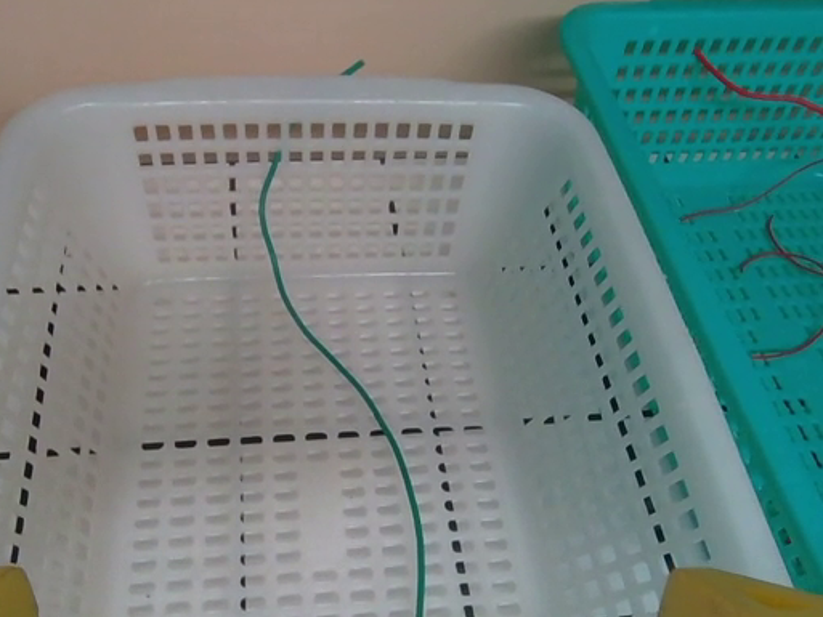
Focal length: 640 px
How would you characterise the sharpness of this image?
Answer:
Slightly soft and grainy.
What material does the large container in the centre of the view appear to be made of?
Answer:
It appears to be made of moulded plastic.
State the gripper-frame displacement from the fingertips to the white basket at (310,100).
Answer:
16 mm left, 53 mm up, 249 mm forward
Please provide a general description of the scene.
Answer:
A white perforated basket occupies most of the view, with a green strand resting inside it. To its right is a teal basket holding several red strands. Yellow objects are partly visible at the two lower corners, and the surface behind the baskets is a plain pinkish beige.
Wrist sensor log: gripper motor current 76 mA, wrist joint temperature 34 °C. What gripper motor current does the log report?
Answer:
76 mA
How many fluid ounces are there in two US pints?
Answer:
32 US fluid ounces
